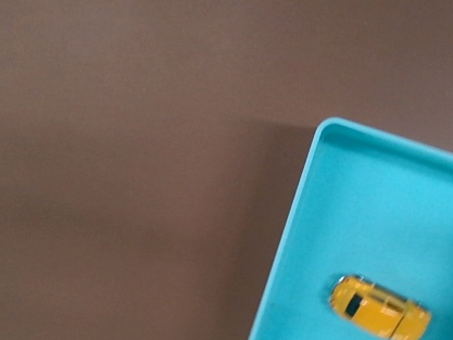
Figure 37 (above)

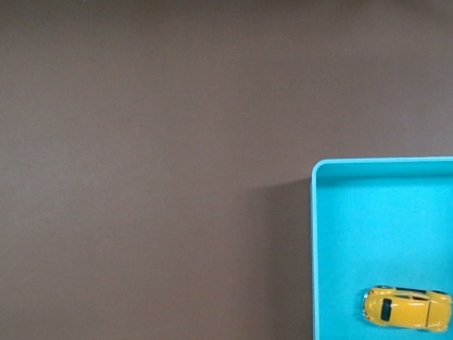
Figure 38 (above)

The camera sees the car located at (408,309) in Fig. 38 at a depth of 0.492 meters.
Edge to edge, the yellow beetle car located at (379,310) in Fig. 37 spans 0.049 meters.
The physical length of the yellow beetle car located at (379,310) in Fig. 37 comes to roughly 0.103 meters.
